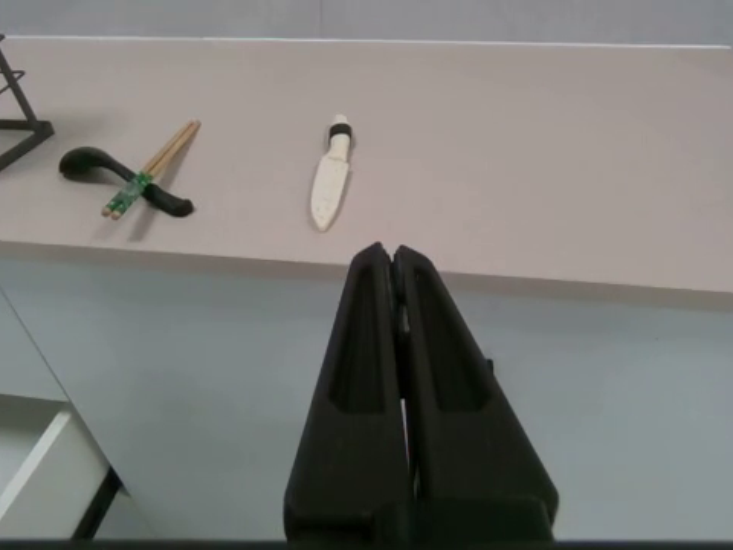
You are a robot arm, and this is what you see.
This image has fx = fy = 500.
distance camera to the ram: Not visible.
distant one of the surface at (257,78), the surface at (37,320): The surface at (257,78).
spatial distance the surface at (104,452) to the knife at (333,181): 47cm.
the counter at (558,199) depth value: 43cm.
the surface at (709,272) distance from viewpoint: 36cm.
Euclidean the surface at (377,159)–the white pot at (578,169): No white pot in view.
